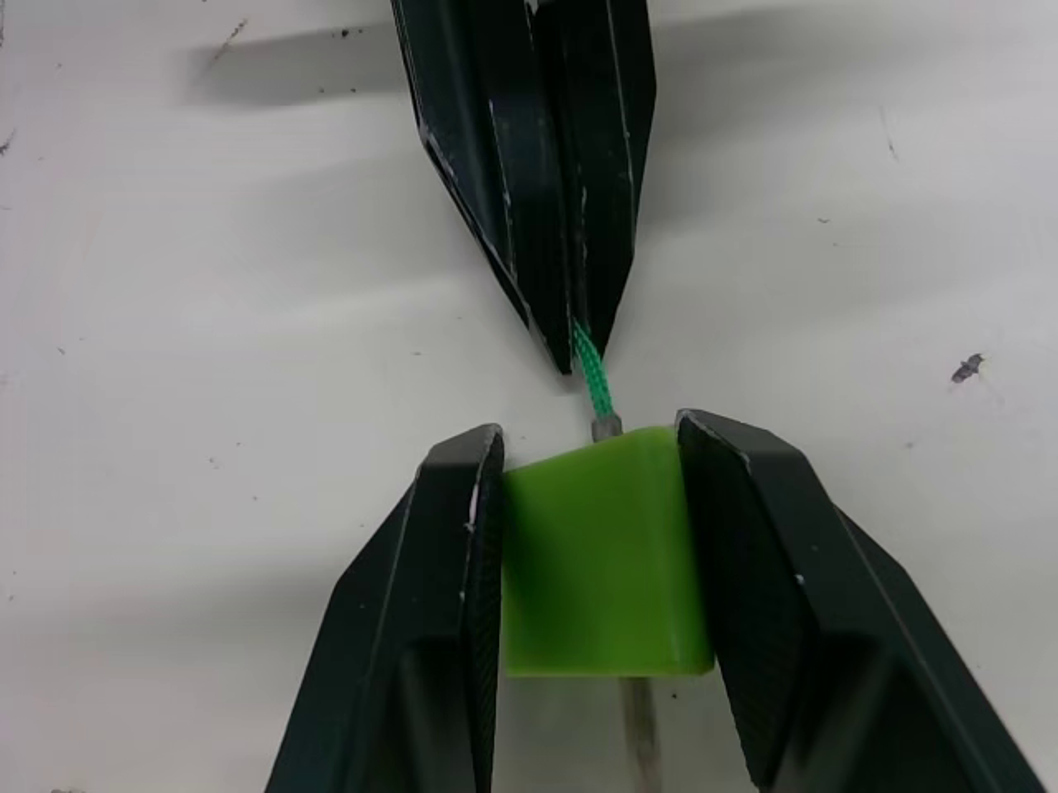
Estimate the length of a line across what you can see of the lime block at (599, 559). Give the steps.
Real size ≈ 2.8 cm
Endpoints: (589, 448), (611, 674)
Size in the image = √((611 − 589)² + (674 − 448)²) = 227 px
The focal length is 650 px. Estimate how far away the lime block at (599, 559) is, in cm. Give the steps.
Depth = focal length × real size / size in the image = 650 × 2.8 / 227 = 8.0 cm
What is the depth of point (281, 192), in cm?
11.9
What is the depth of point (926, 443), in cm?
10.7
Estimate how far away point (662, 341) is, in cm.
11.1
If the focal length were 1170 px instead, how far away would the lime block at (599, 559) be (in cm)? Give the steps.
Depth = focal length × real size / size in the image = 1170 × 2.8 / 227 = 14.4 cm
